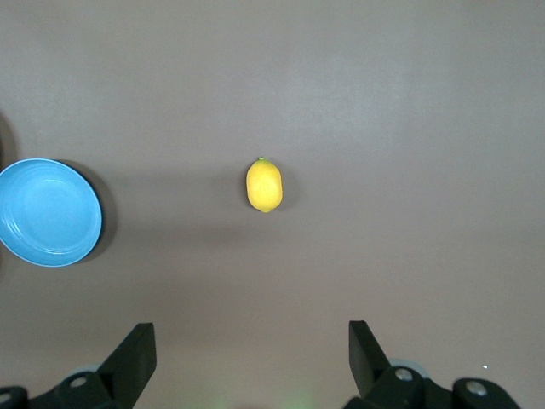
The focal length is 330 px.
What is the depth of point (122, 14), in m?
0.536
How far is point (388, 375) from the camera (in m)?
0.105
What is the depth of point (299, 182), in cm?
59.4
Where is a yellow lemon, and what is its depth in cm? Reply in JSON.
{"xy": [265, 185], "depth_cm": 53.6}
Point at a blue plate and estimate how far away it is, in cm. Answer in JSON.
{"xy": [48, 213], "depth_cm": 59.6}
